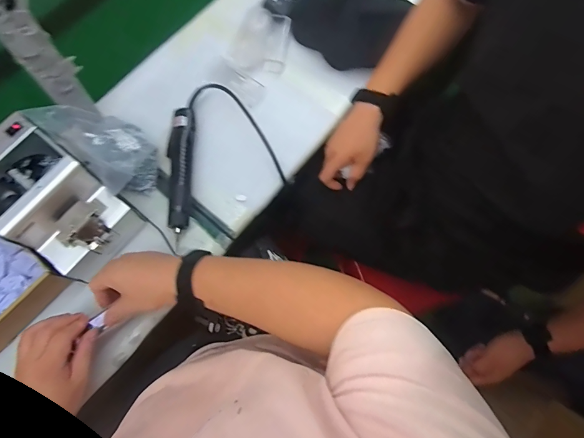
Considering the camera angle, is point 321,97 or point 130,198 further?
point 321,97

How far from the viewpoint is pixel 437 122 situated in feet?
2.080

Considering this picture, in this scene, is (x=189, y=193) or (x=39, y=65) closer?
(x=39, y=65)

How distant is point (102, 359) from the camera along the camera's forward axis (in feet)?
1.623

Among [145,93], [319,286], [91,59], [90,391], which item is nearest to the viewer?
[319,286]

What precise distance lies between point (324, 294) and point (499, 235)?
261 mm

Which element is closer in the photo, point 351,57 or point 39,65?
point 39,65

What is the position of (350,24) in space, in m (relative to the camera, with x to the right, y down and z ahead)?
(0.102, -0.348, 0.675)

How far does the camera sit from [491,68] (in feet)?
1.600

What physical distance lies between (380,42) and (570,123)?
1.208 feet

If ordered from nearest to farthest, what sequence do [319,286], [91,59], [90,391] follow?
1. [319,286]
2. [90,391]
3. [91,59]

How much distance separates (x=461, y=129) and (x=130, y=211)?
1.718 ft

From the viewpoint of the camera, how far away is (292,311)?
1.372 ft

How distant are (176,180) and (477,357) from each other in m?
0.585

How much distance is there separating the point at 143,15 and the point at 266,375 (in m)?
0.843

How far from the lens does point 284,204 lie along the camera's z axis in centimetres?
67.1

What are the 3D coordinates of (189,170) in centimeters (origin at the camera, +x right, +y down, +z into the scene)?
(-16.1, -7.6, 57.1)

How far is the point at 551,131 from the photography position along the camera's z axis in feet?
1.440

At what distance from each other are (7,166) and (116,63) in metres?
0.526

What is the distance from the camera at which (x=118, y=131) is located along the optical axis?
545 mm

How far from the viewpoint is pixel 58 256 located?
463 mm

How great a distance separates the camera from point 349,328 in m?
0.350

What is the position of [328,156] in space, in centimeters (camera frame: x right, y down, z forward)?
(5.9, -10.5, 62.6)
